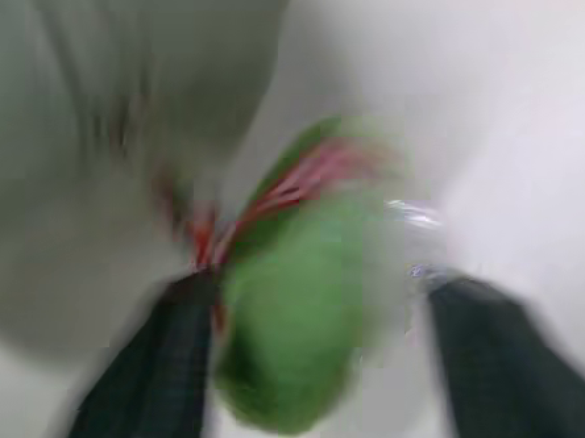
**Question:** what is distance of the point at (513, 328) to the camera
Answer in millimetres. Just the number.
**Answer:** 76

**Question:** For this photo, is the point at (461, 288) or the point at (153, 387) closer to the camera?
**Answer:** point at (153, 387)

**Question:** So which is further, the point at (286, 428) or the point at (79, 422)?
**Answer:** point at (286, 428)

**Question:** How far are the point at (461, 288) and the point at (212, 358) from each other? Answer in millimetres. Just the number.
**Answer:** 44

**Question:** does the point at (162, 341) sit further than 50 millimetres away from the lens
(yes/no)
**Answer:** Yes

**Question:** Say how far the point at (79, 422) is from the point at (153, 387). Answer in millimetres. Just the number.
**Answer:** 10

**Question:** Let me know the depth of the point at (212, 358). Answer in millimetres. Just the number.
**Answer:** 77

